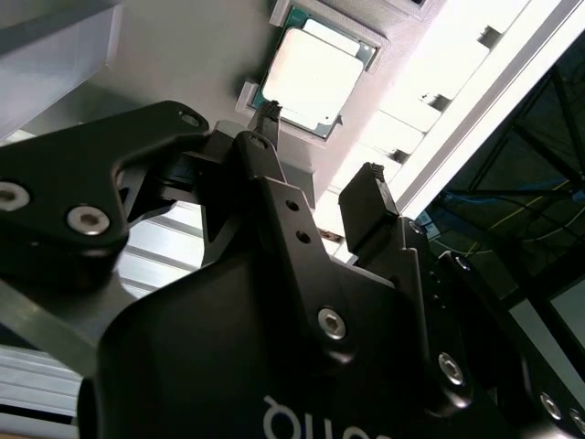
Q: In this photo, does the point at [166, 181] lie less than 0.055m from the point the shot was taken from?
A: Yes B: No
A: B: No
Q: How far off is the cpu at [315, 77] from whoever took this picture?
A: 0.30m B: 0.11m C: 0.50m D: 0.18m
A: D: 0.18m
Q: Where along the depth axis is the point at [176, 105], counting from the camera?
A: 0.05m B: 0.24m C: 0.11m D: 0.52m
A: C: 0.11m
